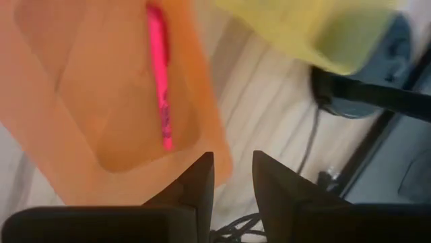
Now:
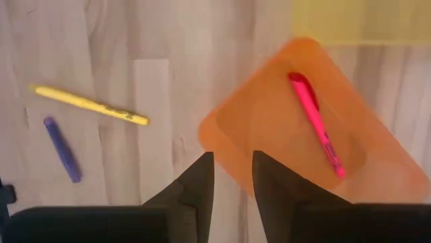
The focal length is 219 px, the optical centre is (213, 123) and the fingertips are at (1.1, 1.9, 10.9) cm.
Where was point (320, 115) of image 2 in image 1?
[166, 71]
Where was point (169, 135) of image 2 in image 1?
out of view
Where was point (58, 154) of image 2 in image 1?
out of view
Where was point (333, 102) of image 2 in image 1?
[187, 65]
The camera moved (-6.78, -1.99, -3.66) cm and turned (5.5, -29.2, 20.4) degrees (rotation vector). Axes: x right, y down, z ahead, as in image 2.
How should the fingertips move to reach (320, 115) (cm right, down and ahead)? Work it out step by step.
Same point in image 1: (166, 71)
Lens distortion: small
Without the rotation = (166, 71) rotated by (-5.5, 29.2, -20.4) degrees = (266, 92)
Parallax in x = 266 − 320 = -54 px
Pixels from centre = 266 − 213 = 53 px
Depth = (focal length × move right − pixels from centre × move ahead) / parallax = (219 × (-6.78) − 53 × (-3.66)) / (-54) = (-1484.82 − (-193.98)) / (-54) = -1290.84 / (-54) = 23.9 cm
Right of the camera = (x − centre x) × depth / focal length = (320 − 213) × 23.9 / 219 = 11.7 cm
Down from the camera = (y − centre y) × depth / focal length = (115 − 123) × 23.9 / 219 = -0.9 cm
From the fingertips = (right, down, depth) − fingertips = (11.7, -0.9, 23.9) − (1.1, 1.9, 10.9) = (10.6, -2.8, 13.0) cm
Would closing now pinch that exact spot? no
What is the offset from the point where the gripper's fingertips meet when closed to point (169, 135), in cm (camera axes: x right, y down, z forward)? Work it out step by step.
Same point in image 1: out of view, so can't triangulate
Depth ≈ 26.6 cm
Right of the camera = (x − centre x) × depth / focal length = (169 − 213) × 26.6 / 219 = -5.3 cm
Down from the camera = (y − centre y) × depth / focal length = (135 − 123) × 26.6 / 219 = 1.5 cm
From the fingertips = (right, down, depth) − fingertips = (-5.3, 1.5, 26.6) − (1.1, 1.9, 10.9) = (-6.4, -0.4, 15.7) cm
Would closing now pinch that exact spot? no
